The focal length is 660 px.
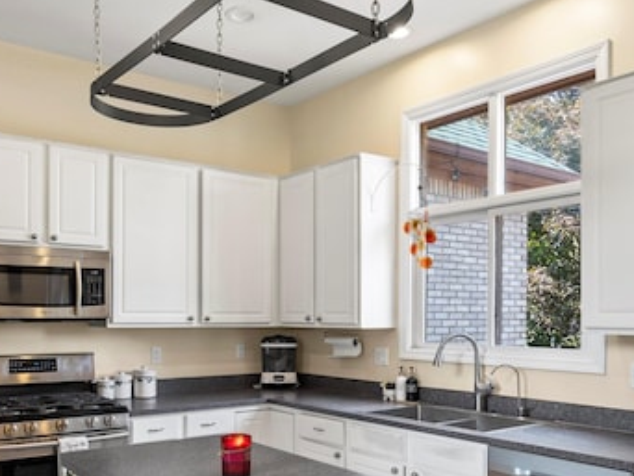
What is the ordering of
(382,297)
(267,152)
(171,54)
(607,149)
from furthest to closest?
(267,152) > (382,297) > (607,149) > (171,54)

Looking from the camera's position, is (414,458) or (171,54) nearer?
(171,54)

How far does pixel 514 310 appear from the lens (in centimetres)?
364

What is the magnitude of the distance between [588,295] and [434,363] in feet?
3.61

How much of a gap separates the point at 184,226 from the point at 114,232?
49 centimetres

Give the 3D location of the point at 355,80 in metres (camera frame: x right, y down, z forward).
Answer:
(0.25, -1.07, 4.73)

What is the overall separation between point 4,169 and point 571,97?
9.97ft

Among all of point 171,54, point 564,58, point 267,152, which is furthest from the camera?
point 267,152

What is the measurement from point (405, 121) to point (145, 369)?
2.34 m

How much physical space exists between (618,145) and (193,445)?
2.14 metres

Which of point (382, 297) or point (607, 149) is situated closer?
point (607, 149)

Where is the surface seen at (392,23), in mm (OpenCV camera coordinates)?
(191, -554, 1809)

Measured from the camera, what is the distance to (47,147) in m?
3.74

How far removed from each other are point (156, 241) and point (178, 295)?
374 millimetres

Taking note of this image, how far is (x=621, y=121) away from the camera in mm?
2902

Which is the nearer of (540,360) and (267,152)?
(540,360)

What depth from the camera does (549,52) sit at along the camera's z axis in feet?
11.7

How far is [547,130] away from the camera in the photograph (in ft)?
11.9

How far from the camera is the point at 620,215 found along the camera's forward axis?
287 centimetres

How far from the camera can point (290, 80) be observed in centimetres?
212

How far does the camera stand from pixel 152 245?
4.10 m

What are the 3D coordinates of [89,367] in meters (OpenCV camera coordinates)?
(-1.44, 0.82, 4.00)

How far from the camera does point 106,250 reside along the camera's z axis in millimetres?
3890
